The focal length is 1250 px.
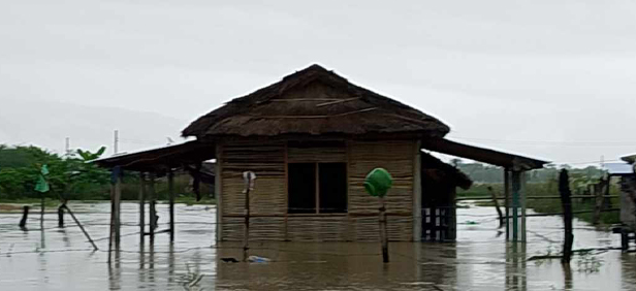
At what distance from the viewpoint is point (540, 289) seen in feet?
51.4

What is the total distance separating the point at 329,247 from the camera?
77.1 feet

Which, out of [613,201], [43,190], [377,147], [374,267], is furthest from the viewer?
[613,201]

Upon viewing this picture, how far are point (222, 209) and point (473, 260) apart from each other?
236 inches

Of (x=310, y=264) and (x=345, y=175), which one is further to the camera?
(x=345, y=175)

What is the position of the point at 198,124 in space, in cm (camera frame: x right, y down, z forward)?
(-241, -43, 2519)

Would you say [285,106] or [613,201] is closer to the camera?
[285,106]

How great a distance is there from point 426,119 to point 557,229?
13371mm

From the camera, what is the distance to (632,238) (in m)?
27.0

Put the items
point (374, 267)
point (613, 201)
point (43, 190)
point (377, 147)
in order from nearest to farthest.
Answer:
point (374, 267) → point (377, 147) → point (43, 190) → point (613, 201)

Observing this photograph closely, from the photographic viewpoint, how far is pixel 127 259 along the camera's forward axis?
21.6m

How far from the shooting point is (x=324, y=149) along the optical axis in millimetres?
24710

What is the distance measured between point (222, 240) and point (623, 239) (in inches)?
303

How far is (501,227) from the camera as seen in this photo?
108 feet

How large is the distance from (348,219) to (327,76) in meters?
2.86

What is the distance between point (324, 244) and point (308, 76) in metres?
3.37

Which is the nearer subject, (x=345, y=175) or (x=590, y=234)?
(x=345, y=175)

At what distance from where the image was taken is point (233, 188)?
24854 millimetres

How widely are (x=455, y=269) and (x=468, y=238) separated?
37.5 feet

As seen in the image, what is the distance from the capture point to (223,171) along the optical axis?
2487cm

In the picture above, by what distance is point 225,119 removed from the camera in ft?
81.9

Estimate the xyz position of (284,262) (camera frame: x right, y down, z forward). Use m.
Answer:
(-0.53, 1.87, 19.93)

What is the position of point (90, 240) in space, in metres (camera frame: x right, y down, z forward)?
(-4.60, 1.93, 25.07)
